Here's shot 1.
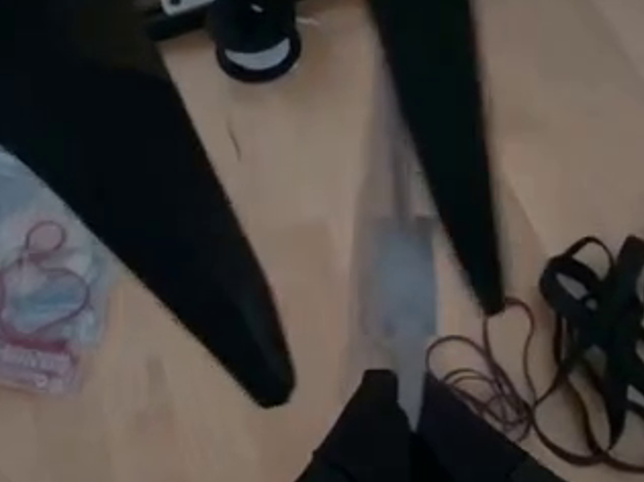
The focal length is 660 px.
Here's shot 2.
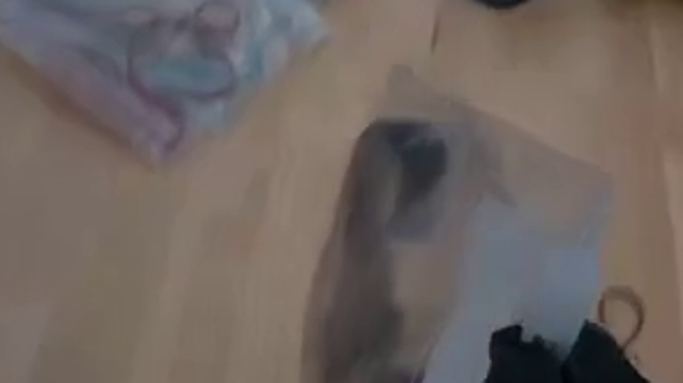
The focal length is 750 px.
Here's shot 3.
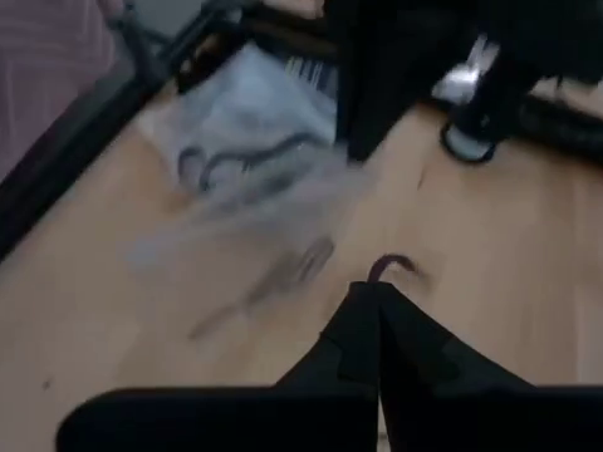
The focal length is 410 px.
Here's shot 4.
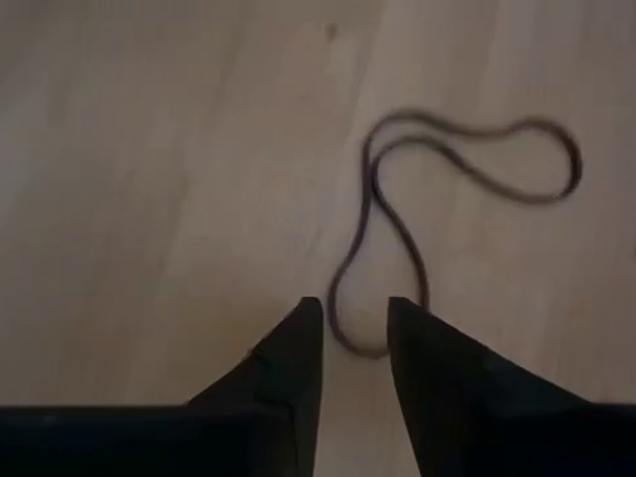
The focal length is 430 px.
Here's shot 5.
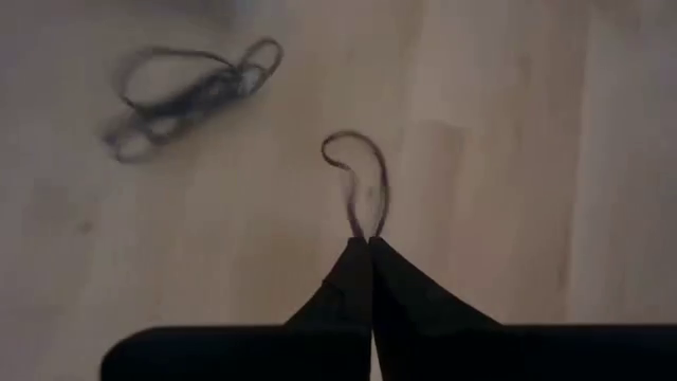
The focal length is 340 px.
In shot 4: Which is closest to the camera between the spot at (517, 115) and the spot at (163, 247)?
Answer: The spot at (163, 247).
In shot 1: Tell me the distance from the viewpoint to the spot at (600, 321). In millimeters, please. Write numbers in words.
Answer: Three hundred eighty-three millimetres.
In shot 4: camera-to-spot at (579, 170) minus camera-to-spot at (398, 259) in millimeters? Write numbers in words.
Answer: Twenty-three millimetres.
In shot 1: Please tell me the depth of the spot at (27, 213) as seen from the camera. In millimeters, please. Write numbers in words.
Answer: Four hundred sixty millimetres.
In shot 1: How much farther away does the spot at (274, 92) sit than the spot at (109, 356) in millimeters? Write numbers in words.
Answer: Eighty-two millimetres.
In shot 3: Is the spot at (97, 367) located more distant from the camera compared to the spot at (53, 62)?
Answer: No.
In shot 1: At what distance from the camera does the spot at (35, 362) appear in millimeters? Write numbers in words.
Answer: Four hundred twenty-four millimetres.
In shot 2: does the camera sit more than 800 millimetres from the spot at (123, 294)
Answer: No.
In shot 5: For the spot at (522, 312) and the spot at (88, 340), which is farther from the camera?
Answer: The spot at (522, 312).
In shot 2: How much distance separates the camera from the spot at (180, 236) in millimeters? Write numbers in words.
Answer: Four hundred twenty-six millimetres.
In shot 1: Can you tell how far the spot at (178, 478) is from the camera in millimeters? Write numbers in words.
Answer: Three hundred eighty-six millimetres.
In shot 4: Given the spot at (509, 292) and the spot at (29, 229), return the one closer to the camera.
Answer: The spot at (29, 229).
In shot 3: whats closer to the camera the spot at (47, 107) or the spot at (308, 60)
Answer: The spot at (308, 60).
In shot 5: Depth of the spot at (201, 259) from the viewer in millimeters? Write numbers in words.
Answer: Two hundred two millimetres.
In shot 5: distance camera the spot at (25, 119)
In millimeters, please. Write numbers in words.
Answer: Two hundred one millimetres.
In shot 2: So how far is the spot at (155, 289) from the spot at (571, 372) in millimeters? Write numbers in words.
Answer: Three hundred forty-seven millimetres.
